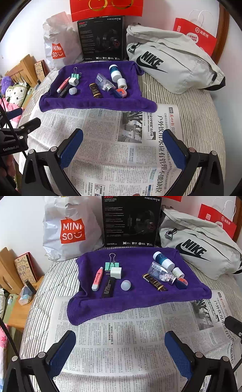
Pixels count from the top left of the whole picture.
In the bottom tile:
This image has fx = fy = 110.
(1) What's farther from the viewpoint: the purple towel @ x=136, y=300 or the blue-and-white bottle @ x=163, y=260?
(A) the blue-and-white bottle
(B) the purple towel
Solution: (A) the blue-and-white bottle
(2) is the white charger cube @ x=116, y=273 nearer to camera compared to the black headset box @ x=131, y=219
(A) No
(B) Yes
Solution: (B) Yes
(3) If I'm looking through this camera, how far away is the pale round cap @ x=126, y=285?
(A) 19 cm
(B) 38 cm
(C) 27 cm
(D) 54 cm
Solution: (C) 27 cm
(4) Point x=105, y=253 or the black stick @ x=109, y=288, which one's closer?
(A) point x=105, y=253
(B) the black stick @ x=109, y=288
Solution: (B) the black stick @ x=109, y=288
(5) Along the viewing direction, how far away is the white Miniso bag @ x=70, y=226?
(A) 27 cm
(B) 57 cm
Solution: (A) 27 cm
(6) How much distance lies between point x=36, y=262 and the black stick @ x=109, y=288, point to point?
(A) 89 cm
(B) 62 cm
Solution: (B) 62 cm
(7) Distance of the newspaper @ x=122, y=355 from the lens?
(A) 19 cm
(B) 37 cm
Solution: (A) 19 cm
